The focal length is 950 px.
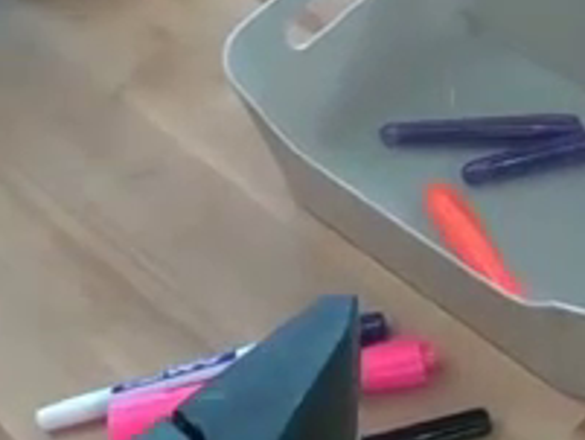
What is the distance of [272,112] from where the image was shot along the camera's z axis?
0.399 metres

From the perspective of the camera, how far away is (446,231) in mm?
383

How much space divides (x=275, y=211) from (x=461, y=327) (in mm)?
101

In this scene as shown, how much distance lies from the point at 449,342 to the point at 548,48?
0.146 m

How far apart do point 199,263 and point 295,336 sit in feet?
1.046

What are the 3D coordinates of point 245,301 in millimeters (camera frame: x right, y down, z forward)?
(-17, 33, 395)

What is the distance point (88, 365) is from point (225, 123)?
129 mm

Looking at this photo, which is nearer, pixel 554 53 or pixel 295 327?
pixel 295 327

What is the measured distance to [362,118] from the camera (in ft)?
1.403

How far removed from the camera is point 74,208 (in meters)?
0.444

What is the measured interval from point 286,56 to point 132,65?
124mm

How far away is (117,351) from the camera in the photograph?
39.5 centimetres

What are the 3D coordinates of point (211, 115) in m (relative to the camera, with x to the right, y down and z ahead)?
(-0.037, -0.051, 0.460)

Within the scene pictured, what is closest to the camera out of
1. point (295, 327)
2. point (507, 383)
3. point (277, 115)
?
point (295, 327)

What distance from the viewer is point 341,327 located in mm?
95

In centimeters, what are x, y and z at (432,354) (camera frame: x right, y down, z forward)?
(5.3, 5.0, 35.2)

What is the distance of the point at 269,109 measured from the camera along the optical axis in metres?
0.397

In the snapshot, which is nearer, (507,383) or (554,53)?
(507,383)

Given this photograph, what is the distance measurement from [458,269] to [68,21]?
0.291 metres

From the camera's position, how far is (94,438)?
14.80 inches

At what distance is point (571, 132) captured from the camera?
1.299 feet

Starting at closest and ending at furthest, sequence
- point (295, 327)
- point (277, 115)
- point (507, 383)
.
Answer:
point (295, 327)
point (507, 383)
point (277, 115)

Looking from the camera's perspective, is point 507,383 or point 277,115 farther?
point 277,115
